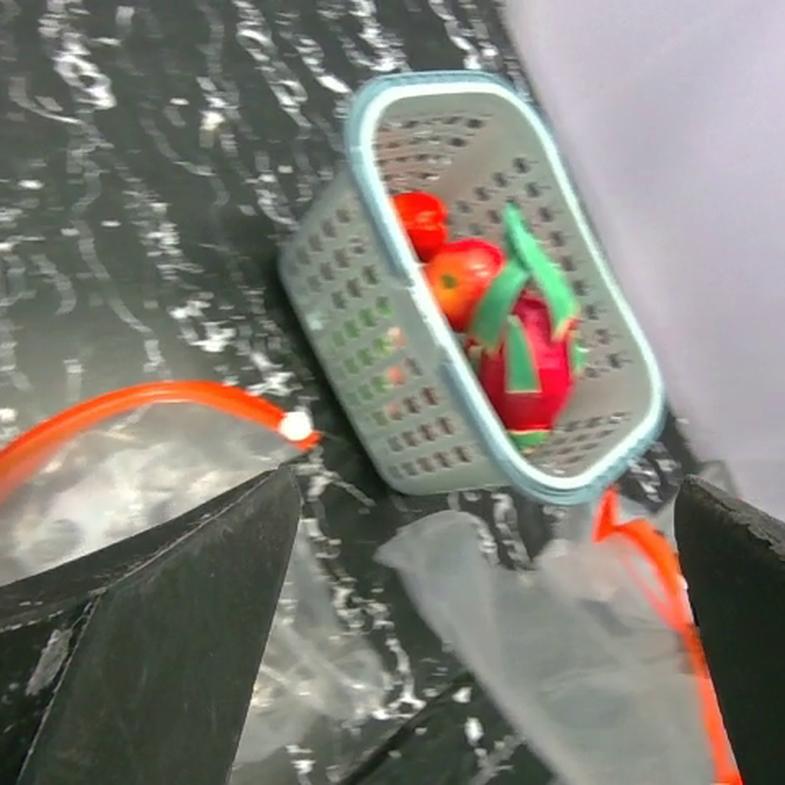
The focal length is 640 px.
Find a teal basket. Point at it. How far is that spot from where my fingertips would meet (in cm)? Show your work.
Where the fingertips would meet: pixel (481, 478), depth ~ 14.9 cm
Teal basket: pixel (458, 138), depth ~ 50.0 cm
Forward = object depth - fingertip depth = 50.0 - 14.9 = 35.1 cm
Right of the fingertips ~ -2.2 cm
Down from the fingertips ~ -22.1 cm
Total distance = sqrt(forward**2 + right**2 + down**2) = sqrt(35.1**2 + (-2.2)**2 + (-22.1)**2) = 41.5 cm
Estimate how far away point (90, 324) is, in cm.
41.0
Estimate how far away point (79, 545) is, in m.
0.374
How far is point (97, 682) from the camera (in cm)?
7.3
